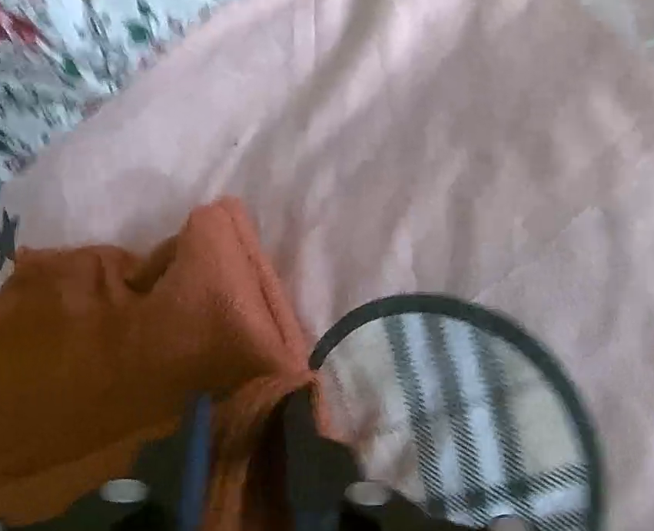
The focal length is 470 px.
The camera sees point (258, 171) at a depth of 19.9 centimeters.
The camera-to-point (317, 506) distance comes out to 7.7 centimeters.
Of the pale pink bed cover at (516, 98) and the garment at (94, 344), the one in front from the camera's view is the pale pink bed cover.
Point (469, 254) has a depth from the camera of 13.2 centimeters.
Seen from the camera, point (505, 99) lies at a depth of 14.1 centimeters.
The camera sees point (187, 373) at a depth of 15.6 centimeters.
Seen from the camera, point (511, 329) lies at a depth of 12.1 centimeters.
